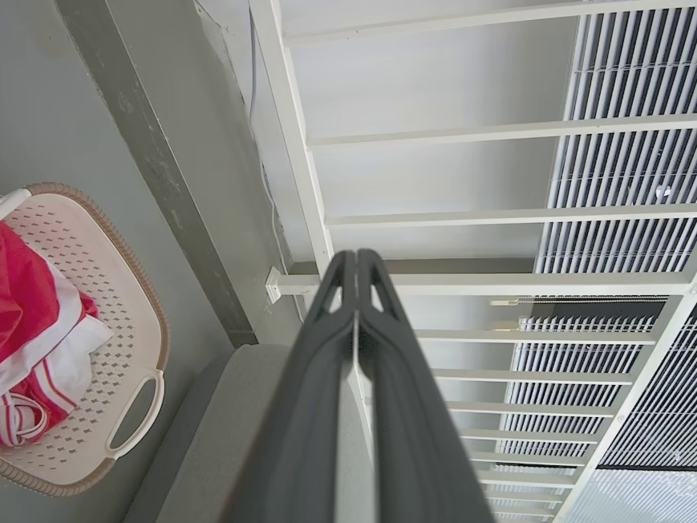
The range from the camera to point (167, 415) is 0.72 m.
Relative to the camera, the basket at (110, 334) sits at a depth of 0.52 m.
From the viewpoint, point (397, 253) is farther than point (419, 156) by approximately 0.20 m.
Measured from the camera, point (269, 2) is 0.59 m away.
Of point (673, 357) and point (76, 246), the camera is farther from point (673, 357).
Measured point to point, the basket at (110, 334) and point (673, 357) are 1.42 m apart.
